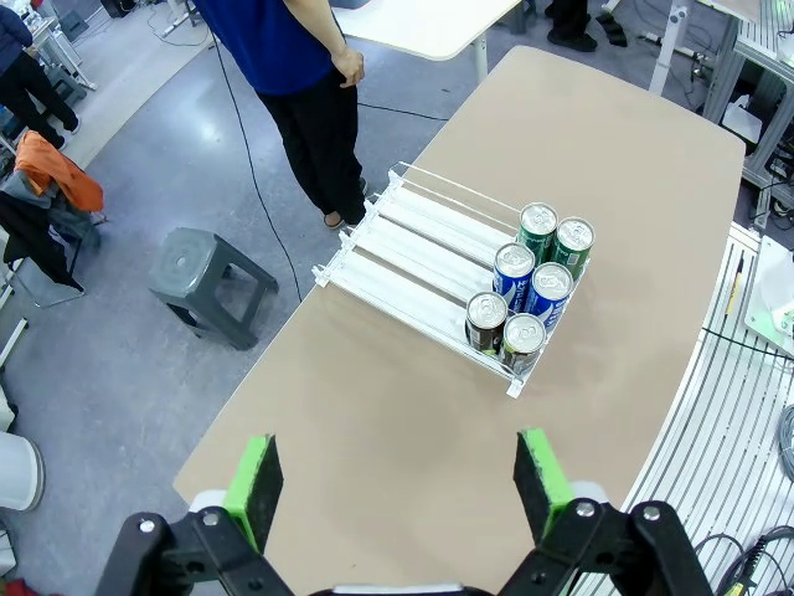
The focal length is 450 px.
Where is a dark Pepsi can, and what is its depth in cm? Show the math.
Location: (514, 266)
Opposite edges: (493, 271), (530, 280)
Span in pixels = sqrt((530 - 493)**2 + (280 - 271)**2) = 38 px
Physical span ~ 4.8 cm
Depth = focal length * physical span / span in pixels = 450 * 4.8 / 38 = 56.8 cm
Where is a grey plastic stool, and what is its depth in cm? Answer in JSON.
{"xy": [194, 260], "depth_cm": 142.2}
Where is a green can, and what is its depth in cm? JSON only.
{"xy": [575, 236], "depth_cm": 55.2}
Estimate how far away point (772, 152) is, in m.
1.308
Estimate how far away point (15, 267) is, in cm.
219.2
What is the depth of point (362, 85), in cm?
226.9
